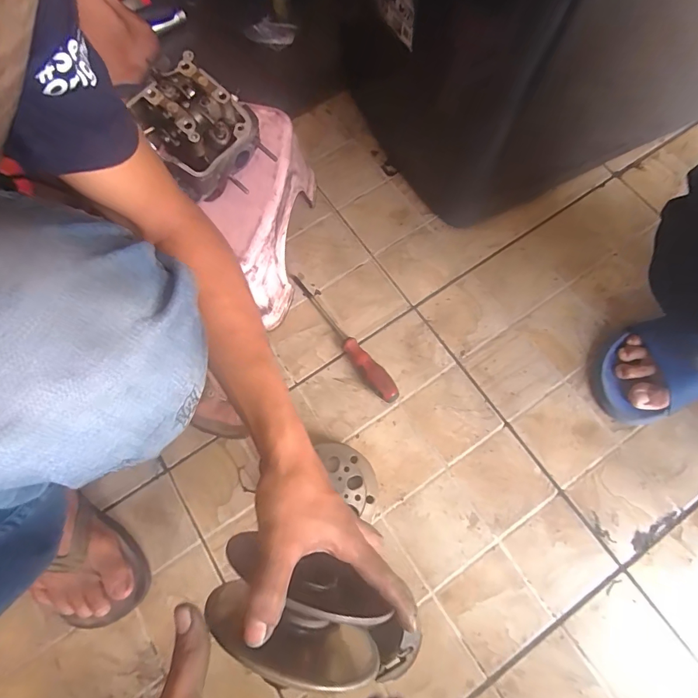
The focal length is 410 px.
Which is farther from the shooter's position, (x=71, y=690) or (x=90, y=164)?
(x=71, y=690)

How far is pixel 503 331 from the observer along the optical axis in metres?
0.58

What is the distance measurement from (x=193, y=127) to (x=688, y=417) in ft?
2.29

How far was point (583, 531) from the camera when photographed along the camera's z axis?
50.6 cm

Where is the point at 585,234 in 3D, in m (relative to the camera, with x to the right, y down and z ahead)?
(0.353, -0.172, 0.609)

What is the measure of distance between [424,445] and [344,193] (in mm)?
409

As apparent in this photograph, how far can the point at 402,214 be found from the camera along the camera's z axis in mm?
629

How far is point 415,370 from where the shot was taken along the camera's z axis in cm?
56.4

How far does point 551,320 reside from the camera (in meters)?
0.58

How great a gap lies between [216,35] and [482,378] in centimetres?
82.4

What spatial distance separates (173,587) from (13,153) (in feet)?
1.57

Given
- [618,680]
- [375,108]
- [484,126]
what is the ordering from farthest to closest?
[375,108]
[484,126]
[618,680]

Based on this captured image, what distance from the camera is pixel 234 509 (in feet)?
1.70

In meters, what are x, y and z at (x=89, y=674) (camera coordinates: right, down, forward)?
(-0.301, 0.375, 0.477)

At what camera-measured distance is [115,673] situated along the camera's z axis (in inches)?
18.67

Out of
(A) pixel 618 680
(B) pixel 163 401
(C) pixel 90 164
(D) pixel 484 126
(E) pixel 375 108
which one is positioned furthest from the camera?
(E) pixel 375 108

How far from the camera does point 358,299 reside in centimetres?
59.8

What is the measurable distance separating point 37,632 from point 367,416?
18.36 inches

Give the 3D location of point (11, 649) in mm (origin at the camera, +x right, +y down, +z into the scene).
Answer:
(-394, 351, 480)

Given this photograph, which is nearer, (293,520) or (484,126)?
(293,520)

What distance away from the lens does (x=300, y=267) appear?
0.62 meters

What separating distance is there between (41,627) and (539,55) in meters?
0.85

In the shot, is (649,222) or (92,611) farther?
(649,222)
